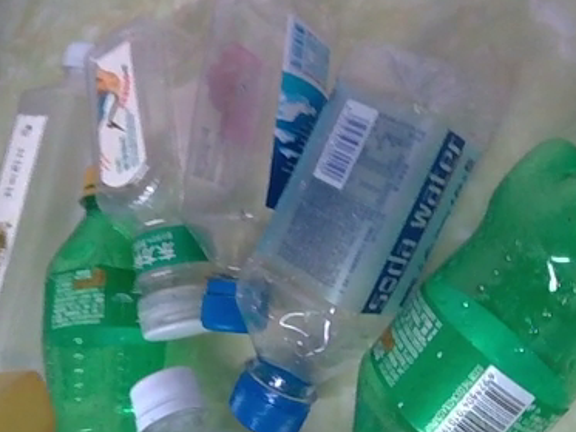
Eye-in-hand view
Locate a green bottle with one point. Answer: (519, 315)
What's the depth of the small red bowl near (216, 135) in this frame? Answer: Small red bowl not visible.
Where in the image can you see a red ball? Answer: Not found.
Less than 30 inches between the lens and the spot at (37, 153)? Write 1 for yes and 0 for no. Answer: 1
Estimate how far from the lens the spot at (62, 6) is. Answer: 19.2 inches.
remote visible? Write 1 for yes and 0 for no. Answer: 0
